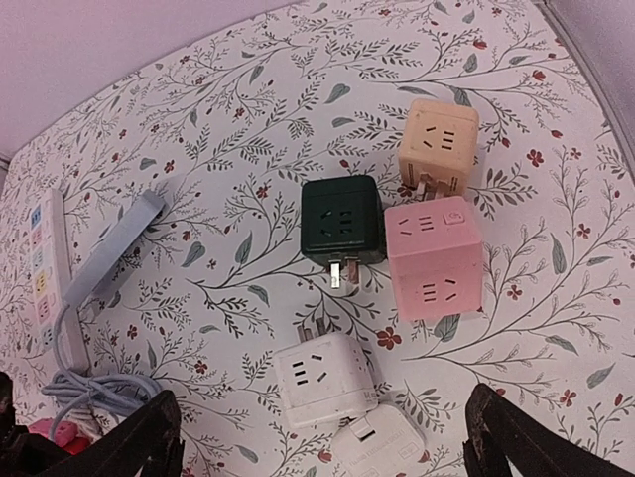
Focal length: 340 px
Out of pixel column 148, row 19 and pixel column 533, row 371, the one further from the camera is pixel column 148, row 19.
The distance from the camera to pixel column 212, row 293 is 31.6 centimetres.
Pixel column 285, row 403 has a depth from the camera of 20.8 centimetres.
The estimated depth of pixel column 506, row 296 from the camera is 24.0 centimetres.
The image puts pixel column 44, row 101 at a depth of 48.9 centimetres.
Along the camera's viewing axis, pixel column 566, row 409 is 19.8 centimetres out.
